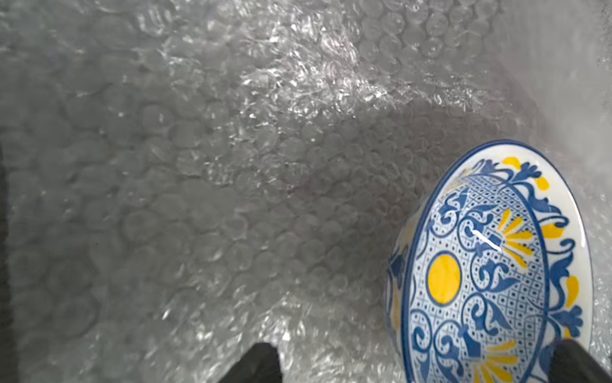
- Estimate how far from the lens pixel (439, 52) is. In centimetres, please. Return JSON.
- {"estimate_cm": 20.4}
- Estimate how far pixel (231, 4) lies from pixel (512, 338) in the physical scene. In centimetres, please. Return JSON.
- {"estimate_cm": 18.7}
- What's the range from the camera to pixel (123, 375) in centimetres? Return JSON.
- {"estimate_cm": 14.2}
